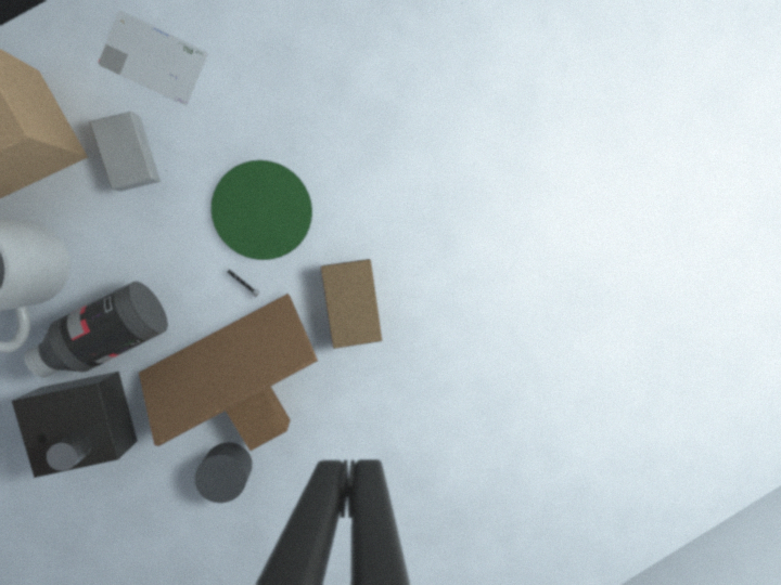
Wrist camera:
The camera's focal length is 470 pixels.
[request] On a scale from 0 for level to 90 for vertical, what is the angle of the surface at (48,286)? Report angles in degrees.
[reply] 90
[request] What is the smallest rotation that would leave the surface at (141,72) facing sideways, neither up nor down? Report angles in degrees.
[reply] 90
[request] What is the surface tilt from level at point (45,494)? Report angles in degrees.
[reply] 0
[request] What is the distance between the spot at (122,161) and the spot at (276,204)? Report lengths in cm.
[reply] 14
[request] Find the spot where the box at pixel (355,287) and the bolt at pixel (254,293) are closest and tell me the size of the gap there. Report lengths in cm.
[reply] 6
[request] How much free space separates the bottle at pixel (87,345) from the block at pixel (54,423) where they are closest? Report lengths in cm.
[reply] 1
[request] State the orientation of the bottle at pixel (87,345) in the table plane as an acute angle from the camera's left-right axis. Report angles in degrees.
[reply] 27
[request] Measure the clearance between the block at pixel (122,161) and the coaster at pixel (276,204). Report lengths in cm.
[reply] 5
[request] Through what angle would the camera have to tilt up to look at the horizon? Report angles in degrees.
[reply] 82
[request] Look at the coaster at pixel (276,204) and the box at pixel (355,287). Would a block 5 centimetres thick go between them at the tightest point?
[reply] Nope
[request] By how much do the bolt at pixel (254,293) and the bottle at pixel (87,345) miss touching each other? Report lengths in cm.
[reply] 7
